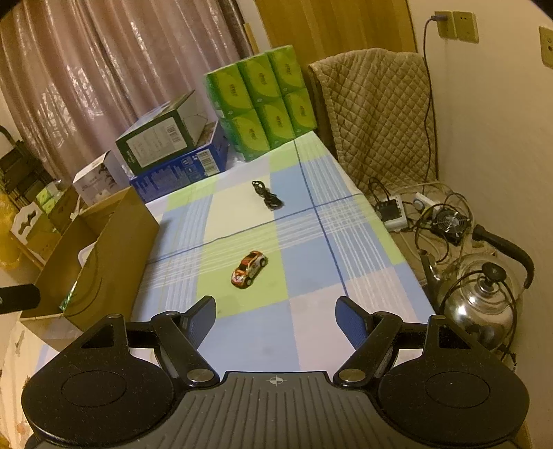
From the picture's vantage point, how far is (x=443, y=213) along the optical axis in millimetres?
706

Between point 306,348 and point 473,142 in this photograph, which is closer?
point 306,348

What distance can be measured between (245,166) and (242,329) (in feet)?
1.499

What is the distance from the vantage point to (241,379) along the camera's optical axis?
0.183 feet

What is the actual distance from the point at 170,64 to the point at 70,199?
3.386ft

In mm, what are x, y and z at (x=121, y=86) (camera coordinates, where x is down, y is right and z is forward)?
(-962, -973, 1212)

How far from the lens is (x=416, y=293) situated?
283 mm

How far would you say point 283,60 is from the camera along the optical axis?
55.9 cm

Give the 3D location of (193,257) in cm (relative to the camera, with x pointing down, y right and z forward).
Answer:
(3.5, -15.5, 47.1)

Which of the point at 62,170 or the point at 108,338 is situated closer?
the point at 108,338

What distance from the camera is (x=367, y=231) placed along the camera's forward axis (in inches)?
15.07

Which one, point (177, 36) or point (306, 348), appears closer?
point (306, 348)

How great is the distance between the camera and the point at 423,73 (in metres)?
0.634

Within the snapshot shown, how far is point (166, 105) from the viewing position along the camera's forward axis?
68.1 cm

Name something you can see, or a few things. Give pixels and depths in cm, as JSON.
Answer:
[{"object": "quilted chair", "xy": [375, 114], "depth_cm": 72.4}]

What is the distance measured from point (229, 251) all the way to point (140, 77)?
1.519 metres

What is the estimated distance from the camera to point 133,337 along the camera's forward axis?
0.080m

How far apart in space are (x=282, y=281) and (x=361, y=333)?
0.277 m
